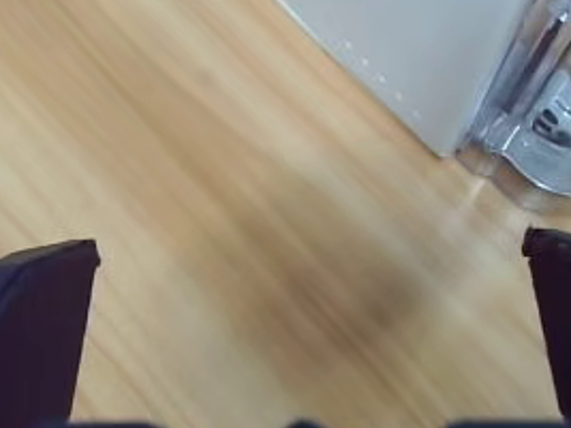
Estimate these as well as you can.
Prompt: How much is the distance from the spot at pixel (343,105) to the spot at pixel (514,403)?
Options: 3.0 inches | 6.5 inches
Response: 6.5 inches

Prompt: What distance separates the spot at pixel (323,39) from the camera?
Options: 13.0 inches | 6.9 inches | 3.7 inches
Response: 13.0 inches

Prompt: Depth-wise, how much farther is the spot at pixel (409,120) than the spot at pixel (430,3)?
Options: 5.7 inches | 3.0 inches
Response: 3.0 inches

Prompt: Please report the distance between the lens and the spot at pixel (514,403).
Options: 7.1 inches | 10.7 inches
Response: 10.7 inches

Prompt: Tell me whether the spot at pixel (388,33) is closer to the camera than the spot at pixel (343,105).
Options: No | Yes
Response: Yes

Prompt: How far is the spot at pixel (180,11) from me, looking through this camera?
Options: 7.4 inches | 13.7 inches
Response: 13.7 inches

Prompt: How far apart are the spot at pixel (430,3) and the spot at pixel (388,33) in real space, point to point?
Options: 2.8 inches | 0.9 inches | 0.5 inches | 1.6 inches
Response: 1.6 inches

